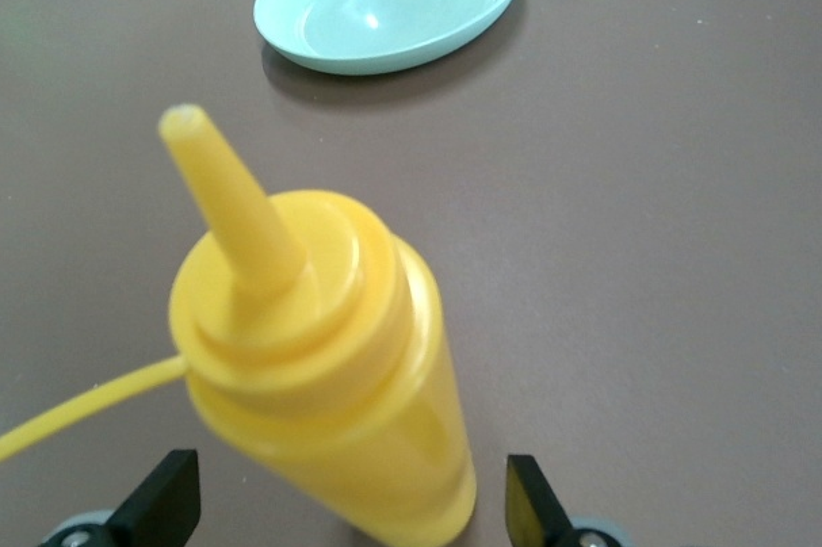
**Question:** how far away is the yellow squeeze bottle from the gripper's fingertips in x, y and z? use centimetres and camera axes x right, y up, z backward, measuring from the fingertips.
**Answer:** (-0.2, 5.4, 8.8)

